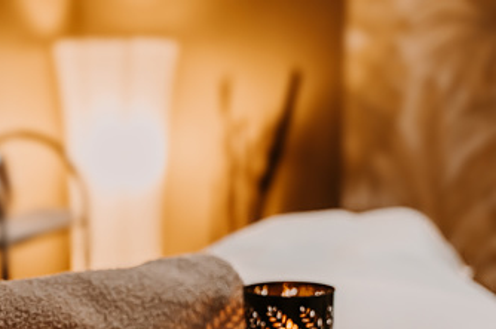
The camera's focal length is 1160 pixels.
Q: Distance between the rolled towel at (52, 313) and the perforated metal candle holder at (290, 317) please
A. 48 cm B. 103 cm C. 22 cm D. 10 cm
A: C
Q: How far off is the perforated metal candle holder from whoever took this picture?
A. 858 cm B. 107 cm C. 429 cm D. 214 cm
A: B
Q: Distance from camera: which is greater, the white lampshade or the rolled towel at (52, 313)?
A. the rolled towel B. the white lampshade
A: B
Q: How big is the depth gap between the point at (250, 25) and the point at (422, 162)?
A. 57 cm B. 40 cm
A: B
Q: Find the distance between the point at (150, 159) and the camera.
A. 171 cm B. 103 cm C. 284 cm
A: C
Q: How far is the point at (150, 159) away from the point at (422, 162)?
A. 303 cm B. 649 cm C. 66 cm D. 142 cm
A: C
